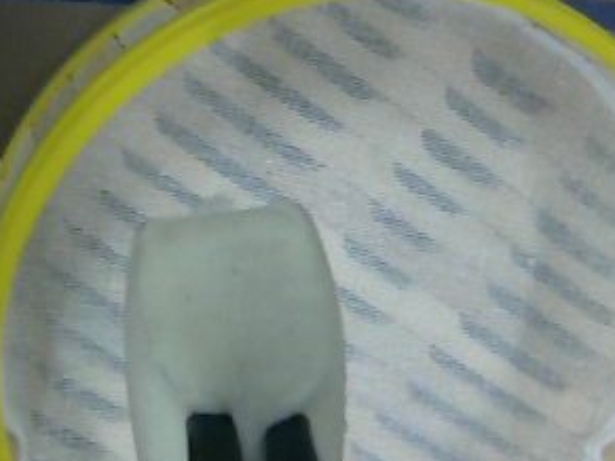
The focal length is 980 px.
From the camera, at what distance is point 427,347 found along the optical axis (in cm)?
32.5

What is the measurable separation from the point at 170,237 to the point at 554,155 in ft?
0.519

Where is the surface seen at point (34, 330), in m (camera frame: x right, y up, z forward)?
(-0.077, -0.029, 0.275)

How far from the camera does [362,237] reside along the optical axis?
12.07 inches

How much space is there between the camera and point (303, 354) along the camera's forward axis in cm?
16.9

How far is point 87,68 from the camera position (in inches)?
10.40

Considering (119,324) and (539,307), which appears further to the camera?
(539,307)

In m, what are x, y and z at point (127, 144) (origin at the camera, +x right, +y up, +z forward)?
(-0.050, 0.024, 0.271)

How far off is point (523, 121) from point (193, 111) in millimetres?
100

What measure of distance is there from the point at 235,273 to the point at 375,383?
0.155 m

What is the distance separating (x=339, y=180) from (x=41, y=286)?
94 mm

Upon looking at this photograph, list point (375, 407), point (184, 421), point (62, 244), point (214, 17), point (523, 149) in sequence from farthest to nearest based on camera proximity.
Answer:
point (375, 407) > point (523, 149) > point (62, 244) > point (214, 17) > point (184, 421)

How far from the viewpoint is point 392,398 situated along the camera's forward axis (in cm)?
32.8

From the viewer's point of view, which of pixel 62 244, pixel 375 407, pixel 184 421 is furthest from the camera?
pixel 375 407

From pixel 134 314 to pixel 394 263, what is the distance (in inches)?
5.73

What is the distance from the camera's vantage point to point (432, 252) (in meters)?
0.315

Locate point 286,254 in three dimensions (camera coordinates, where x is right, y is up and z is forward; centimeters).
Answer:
(-0.4, -0.4, 18.1)

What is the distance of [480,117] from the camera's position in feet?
0.986

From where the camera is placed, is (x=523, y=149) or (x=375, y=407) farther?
(x=375, y=407)

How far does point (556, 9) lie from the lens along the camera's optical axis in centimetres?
26.2

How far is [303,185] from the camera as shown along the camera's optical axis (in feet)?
0.971

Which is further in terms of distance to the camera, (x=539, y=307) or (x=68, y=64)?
(x=539, y=307)

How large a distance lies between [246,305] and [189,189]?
11.4cm
